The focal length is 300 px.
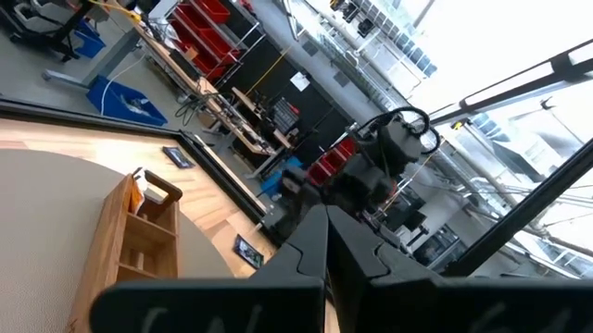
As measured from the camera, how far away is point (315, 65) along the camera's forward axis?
4.477 m

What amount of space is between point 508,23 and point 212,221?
3.367 metres

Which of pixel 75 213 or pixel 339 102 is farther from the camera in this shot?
pixel 339 102

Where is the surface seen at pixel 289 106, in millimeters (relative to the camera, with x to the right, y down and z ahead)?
(-138, -915, 4406)

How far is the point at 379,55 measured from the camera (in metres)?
4.182

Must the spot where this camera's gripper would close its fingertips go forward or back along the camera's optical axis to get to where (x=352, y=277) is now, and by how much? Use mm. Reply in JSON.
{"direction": "back", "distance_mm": 40}

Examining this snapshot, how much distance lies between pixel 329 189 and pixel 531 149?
397.1 cm

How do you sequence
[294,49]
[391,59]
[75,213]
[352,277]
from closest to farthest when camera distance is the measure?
[352,277] → [75,213] → [391,59] → [294,49]

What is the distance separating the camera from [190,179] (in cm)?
65.0

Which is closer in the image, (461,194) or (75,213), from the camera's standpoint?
(75,213)

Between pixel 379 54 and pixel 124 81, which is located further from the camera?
pixel 379 54

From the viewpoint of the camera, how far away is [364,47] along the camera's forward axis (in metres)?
4.214

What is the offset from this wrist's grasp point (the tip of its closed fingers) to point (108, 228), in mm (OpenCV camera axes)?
(-207, 43, 198)

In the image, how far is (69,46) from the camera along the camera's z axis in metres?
2.551

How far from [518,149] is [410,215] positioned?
146.3 centimetres

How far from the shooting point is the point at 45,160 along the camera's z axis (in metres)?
0.361

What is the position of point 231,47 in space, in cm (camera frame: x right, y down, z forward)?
(-99.4, -178.6, 438.6)

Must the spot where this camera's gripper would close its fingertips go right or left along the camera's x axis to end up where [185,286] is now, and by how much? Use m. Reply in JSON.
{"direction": "left", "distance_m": 0.023}

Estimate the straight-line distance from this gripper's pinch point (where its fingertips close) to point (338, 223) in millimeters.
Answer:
22

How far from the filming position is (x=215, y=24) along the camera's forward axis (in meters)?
4.391

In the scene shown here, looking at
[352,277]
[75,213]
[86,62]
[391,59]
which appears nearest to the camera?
[352,277]

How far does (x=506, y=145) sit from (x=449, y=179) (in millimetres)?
933

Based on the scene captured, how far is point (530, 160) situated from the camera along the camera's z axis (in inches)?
133.63

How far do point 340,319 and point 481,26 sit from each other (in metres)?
3.751

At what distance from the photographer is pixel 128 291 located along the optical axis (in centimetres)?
3.4

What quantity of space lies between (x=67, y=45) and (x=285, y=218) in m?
2.907

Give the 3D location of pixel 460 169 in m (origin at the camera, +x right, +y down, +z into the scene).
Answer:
(2.240, 0.008, 4.148)
